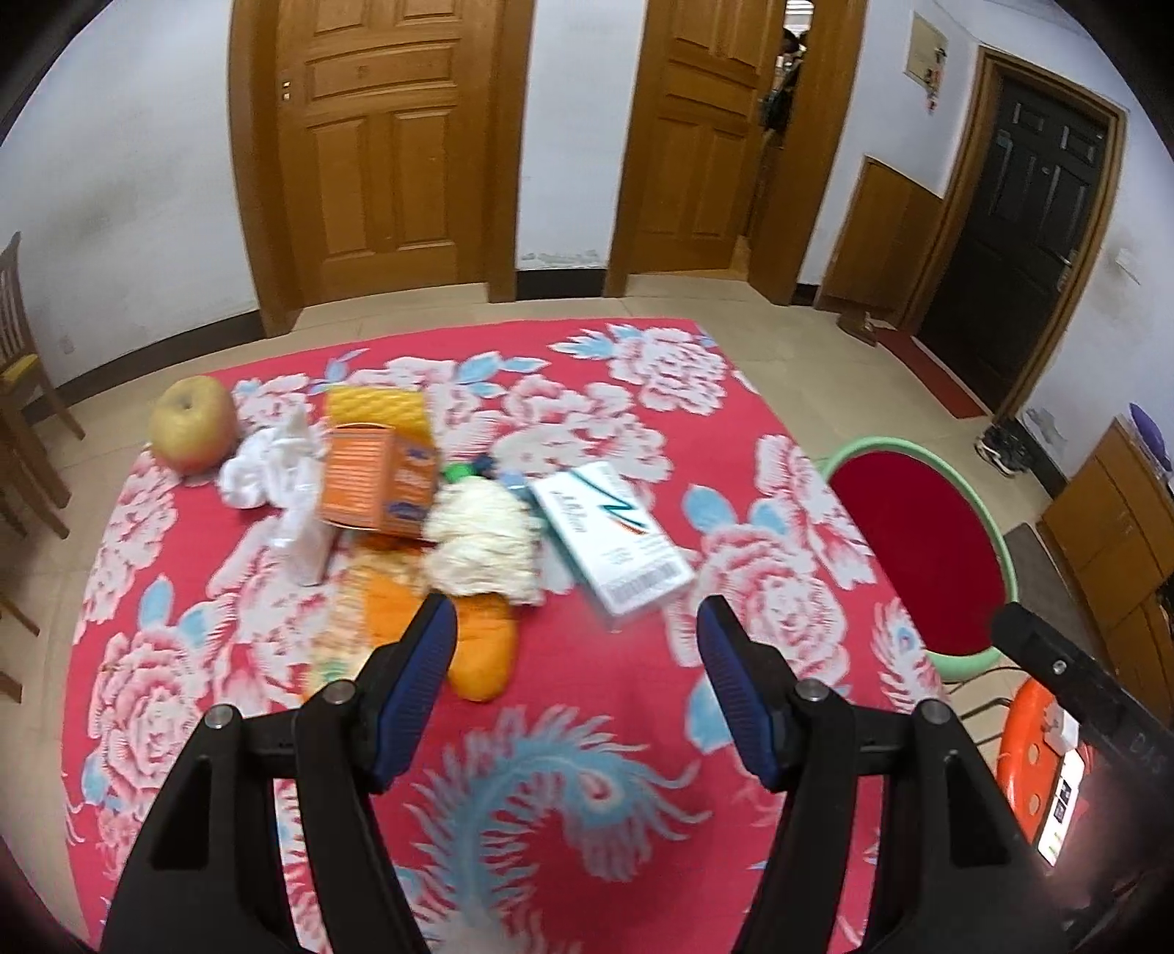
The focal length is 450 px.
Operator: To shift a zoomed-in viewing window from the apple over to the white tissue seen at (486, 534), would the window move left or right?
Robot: right
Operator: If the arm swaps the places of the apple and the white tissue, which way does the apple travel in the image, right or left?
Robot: right
